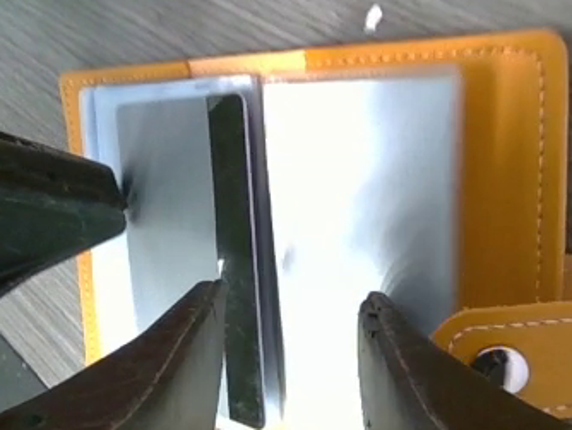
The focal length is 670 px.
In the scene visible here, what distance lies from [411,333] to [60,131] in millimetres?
161

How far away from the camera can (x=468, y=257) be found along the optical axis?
13.2 cm

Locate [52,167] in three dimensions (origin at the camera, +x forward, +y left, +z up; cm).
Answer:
(17.5, 6.1, 1.2)

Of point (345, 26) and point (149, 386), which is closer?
point (149, 386)

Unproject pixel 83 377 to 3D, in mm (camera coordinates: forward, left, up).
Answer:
(92, 28, -22)

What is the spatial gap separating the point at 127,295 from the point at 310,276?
0.243 feet

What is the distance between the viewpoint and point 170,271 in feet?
0.621

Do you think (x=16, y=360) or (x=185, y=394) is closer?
(x=185, y=394)

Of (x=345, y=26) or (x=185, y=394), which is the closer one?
(x=185, y=394)

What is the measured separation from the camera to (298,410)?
16.9 cm

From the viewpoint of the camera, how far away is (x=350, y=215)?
0.484 feet

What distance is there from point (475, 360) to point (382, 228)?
0.132 feet

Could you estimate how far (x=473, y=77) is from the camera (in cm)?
12.6

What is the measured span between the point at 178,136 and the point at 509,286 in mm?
93

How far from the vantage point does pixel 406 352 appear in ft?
0.336

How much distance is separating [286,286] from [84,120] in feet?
0.287

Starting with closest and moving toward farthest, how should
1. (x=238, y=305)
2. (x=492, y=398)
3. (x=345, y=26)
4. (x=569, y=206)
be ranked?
1. (x=492, y=398)
2. (x=569, y=206)
3. (x=345, y=26)
4. (x=238, y=305)

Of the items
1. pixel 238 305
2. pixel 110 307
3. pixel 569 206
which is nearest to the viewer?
pixel 569 206

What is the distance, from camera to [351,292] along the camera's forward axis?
151 mm

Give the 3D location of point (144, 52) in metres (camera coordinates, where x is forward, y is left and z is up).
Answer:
(0.194, 0.041, 0.047)

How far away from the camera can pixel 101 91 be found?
19.8 cm

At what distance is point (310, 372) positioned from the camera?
16.4cm

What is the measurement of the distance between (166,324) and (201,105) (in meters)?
0.071
